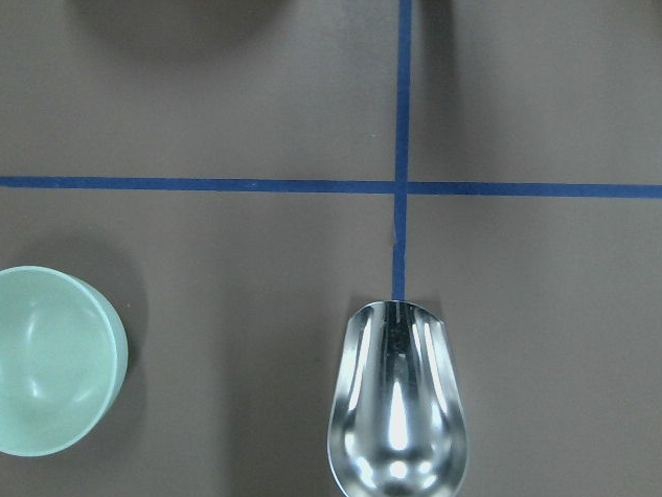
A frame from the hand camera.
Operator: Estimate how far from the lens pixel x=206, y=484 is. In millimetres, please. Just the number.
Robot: 352
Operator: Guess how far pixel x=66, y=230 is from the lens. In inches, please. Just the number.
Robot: 15
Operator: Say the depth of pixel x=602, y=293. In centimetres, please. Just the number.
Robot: 33
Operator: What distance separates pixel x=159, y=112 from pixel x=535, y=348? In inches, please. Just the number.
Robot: 13
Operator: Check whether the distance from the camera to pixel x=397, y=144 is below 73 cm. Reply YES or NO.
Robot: YES
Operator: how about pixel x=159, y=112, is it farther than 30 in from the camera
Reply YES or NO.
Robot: NO
